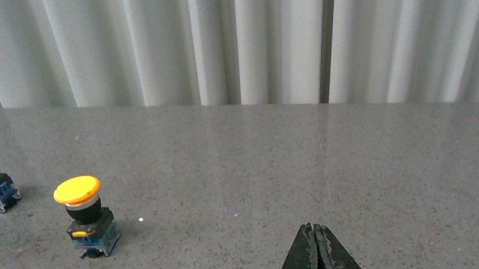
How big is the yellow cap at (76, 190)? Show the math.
Physical span ≈ 3.7 cm
Endpoints: (55, 190), (97, 190)
Span in pixels = 97 - 55 = 42 px
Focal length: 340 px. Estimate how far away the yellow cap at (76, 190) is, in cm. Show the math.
Distance from the camera = focal length · physical span / span in pixels = 340 · 3.7 / 42 = 30.0 cm
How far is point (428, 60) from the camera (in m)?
0.658
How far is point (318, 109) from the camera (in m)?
0.647
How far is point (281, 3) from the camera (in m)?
0.618
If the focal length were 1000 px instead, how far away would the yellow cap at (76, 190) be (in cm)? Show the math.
Distance from the camera = focal length · physical span / span in pixels = 1000 · 3.7 / 42 = 88.1 cm
